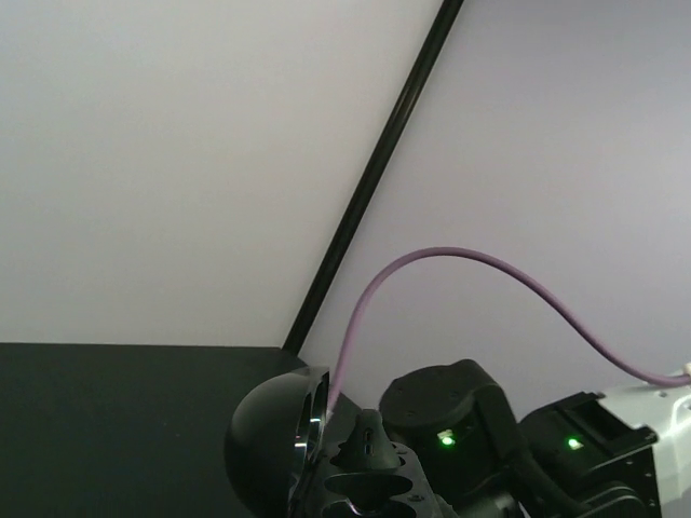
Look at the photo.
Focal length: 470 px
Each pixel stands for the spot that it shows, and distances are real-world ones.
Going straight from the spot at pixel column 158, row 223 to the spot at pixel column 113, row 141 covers 5.3 inches.
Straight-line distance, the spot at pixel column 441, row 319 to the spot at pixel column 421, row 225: 7.5 inches.
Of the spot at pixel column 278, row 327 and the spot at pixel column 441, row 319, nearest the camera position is the spot at pixel column 441, row 319.
